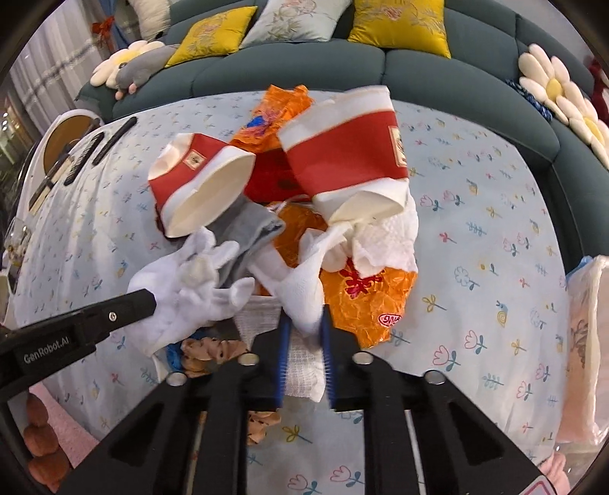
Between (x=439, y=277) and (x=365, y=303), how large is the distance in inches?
2.95

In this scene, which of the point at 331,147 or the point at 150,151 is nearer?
the point at 331,147

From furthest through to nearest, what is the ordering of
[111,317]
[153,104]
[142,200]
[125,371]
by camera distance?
[153,104] > [142,200] > [125,371] > [111,317]

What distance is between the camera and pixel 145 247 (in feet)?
0.653

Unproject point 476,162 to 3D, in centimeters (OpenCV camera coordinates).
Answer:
(21.2, -11.7, 22.1)

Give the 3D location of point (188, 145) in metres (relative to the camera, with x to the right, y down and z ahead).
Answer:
(-0.106, -0.100, 0.178)

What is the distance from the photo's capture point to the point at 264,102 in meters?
0.281

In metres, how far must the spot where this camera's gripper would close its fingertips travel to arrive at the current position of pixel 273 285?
0.032

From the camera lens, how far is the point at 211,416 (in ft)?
0.161

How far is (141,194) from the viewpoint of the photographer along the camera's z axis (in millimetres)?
239

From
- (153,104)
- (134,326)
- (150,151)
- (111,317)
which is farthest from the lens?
(153,104)

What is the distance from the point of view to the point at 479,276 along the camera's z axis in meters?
0.157

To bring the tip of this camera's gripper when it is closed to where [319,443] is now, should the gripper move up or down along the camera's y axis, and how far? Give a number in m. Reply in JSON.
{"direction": "down", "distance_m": 0.083}

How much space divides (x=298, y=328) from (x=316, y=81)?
0.730 metres

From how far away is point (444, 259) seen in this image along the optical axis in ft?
0.551

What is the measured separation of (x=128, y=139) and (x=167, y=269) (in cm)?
41.0

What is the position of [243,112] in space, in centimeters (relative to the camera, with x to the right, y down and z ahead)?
(-9.7, -22.0, 30.5)

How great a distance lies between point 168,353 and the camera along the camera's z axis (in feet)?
0.433

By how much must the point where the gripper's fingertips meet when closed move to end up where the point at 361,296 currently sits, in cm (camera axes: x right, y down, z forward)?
(3.1, -1.3, 0.6)

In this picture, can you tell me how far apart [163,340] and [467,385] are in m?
0.207

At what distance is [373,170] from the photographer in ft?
0.418

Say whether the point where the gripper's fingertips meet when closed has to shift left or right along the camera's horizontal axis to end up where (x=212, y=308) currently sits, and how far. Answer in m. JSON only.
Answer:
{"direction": "left", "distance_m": 0.052}

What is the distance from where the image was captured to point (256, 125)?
10.53 inches

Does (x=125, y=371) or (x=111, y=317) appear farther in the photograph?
(x=125, y=371)

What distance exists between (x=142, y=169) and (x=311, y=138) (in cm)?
27.4

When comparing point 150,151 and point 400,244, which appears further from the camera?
point 150,151

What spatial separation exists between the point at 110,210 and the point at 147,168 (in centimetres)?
8.0
